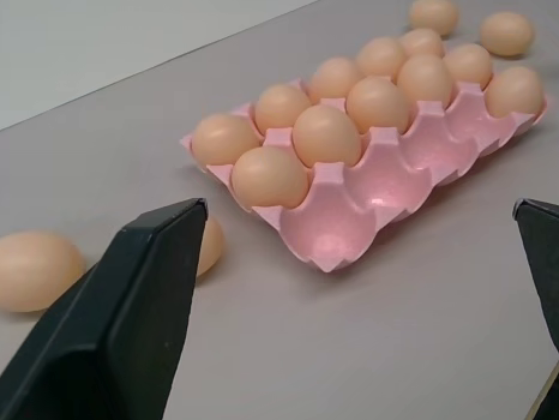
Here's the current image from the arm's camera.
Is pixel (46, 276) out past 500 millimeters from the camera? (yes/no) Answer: No.
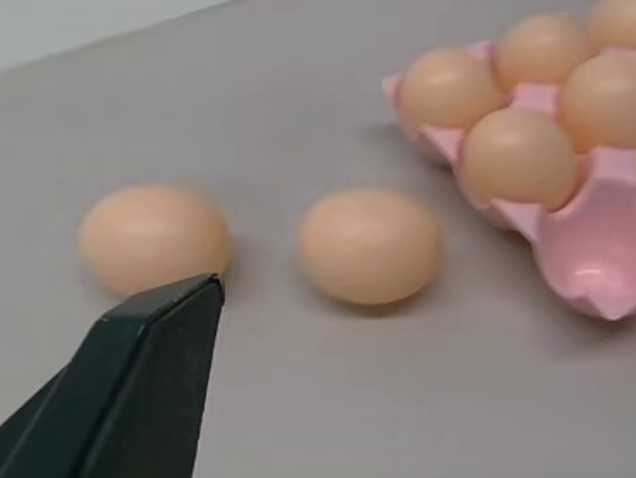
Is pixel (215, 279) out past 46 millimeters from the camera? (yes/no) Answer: Yes.
